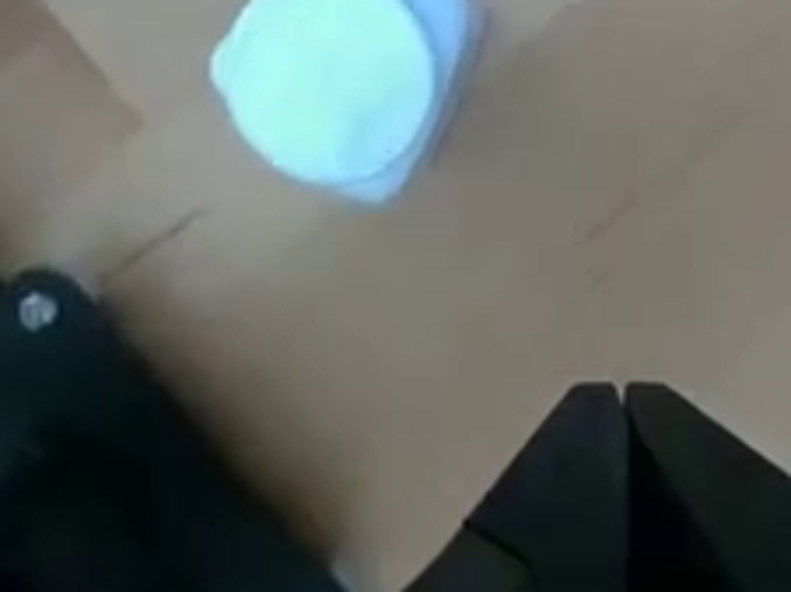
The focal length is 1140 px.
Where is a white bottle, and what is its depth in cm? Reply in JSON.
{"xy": [344, 54], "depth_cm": 20.5}
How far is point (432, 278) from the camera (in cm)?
30.1
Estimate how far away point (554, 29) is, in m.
0.29
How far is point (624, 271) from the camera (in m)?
0.30
